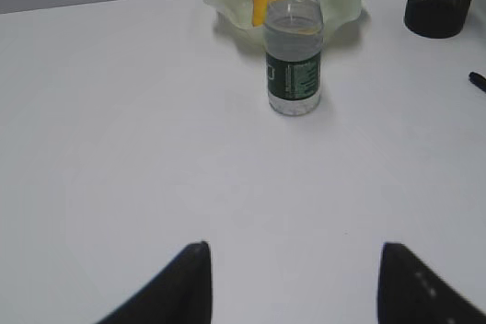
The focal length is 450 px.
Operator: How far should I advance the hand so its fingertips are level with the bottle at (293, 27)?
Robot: Estimated 33.7 cm.
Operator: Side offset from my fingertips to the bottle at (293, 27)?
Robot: About 0.4 cm right.
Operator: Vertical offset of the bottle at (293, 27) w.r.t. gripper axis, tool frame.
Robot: A correction of 3.2 cm up.
